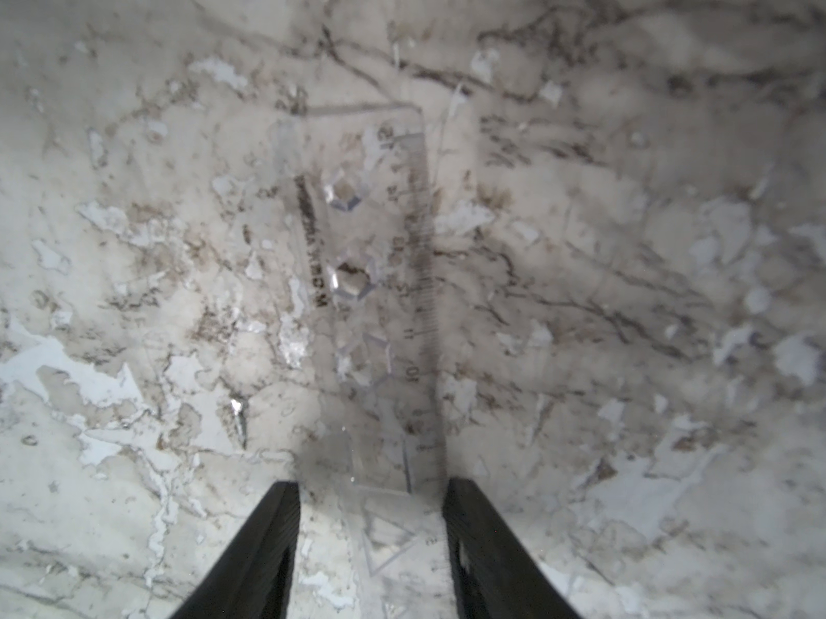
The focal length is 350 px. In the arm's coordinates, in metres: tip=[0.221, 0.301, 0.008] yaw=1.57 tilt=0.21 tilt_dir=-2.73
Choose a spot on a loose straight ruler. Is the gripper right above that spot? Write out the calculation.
Loose straight ruler: at (375, 257)
Where the gripper would land: (367, 491)
Gap right in the image ≈ 0.002 m
Gap up in the image ≈ 0.063 m
Image right, in the arm's axes = (cos(yaw), sin(yaw)) = (cos(1.57), sin(1.57)) = (0.001, 1.000)
Image up, in the arm's axes = (-sin(yaw), cos(yaw)) = (-1.000, 0.001)
Move = gap right * image right + gap up * image up = 0.002 * (0.001, 1.000) + 0.063 * (-1.000, 0.001) = (-0.063, 0.002) m
Goal = tip + move = (0.221, 0.301) + (-0.063, 0.002) = (0.158, 0.303) m
Distance to move = sqrt((-0.063)^2 + 0.002^2) = 0.063 m
Lined up (within 0.02 m)? 0.063 >= 0.02, so no
